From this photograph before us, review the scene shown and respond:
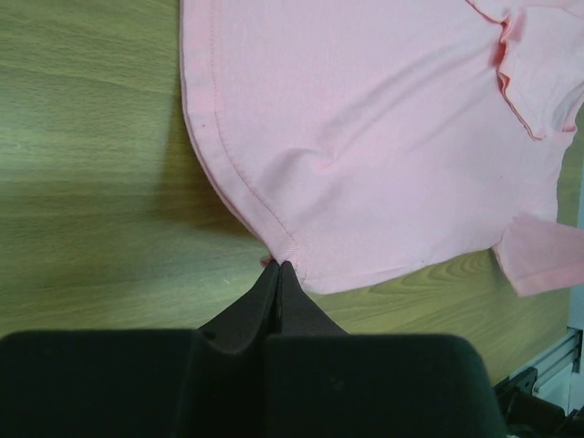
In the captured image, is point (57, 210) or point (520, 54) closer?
point (57, 210)

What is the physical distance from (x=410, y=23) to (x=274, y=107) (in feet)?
0.573

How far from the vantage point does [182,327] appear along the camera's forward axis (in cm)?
21.7

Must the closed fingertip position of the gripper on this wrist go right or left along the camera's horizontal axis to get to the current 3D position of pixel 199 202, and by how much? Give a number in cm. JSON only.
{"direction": "left", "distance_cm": 5.2}

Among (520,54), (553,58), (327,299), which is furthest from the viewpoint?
(553,58)

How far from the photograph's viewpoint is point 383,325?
1.107ft

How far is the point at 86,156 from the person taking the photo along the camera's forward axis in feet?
0.582

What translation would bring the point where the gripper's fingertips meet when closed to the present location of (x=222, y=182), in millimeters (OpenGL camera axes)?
(-38, 41, -66)

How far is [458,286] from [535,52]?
1.013 ft

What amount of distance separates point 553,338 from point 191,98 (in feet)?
2.500

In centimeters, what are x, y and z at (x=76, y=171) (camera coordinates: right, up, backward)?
(-10.8, 2.6, -17.6)

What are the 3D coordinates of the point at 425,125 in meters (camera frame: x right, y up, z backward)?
(0.126, 0.095, -0.343)

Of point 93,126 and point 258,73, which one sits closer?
point 93,126

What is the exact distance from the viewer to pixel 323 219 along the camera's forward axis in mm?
268

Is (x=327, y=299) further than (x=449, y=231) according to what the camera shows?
No

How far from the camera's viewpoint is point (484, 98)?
41.2cm

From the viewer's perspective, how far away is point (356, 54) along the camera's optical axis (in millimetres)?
281

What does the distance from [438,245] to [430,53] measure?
19.0 centimetres

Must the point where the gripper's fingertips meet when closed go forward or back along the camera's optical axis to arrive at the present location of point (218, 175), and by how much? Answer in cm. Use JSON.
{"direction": "forward", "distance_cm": 6.5}

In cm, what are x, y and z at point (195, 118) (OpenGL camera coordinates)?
(-5.8, 6.2, -20.7)

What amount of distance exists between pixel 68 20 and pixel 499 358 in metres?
0.609

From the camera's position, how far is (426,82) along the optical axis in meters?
0.340

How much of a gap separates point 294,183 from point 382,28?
6.41 inches

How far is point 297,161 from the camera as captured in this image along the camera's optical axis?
0.816 ft

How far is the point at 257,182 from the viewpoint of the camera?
0.231 metres

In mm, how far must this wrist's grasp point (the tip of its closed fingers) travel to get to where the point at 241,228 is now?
91

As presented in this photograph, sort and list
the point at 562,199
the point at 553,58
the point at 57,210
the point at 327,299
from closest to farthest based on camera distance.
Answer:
the point at 57,210 → the point at 327,299 → the point at 553,58 → the point at 562,199
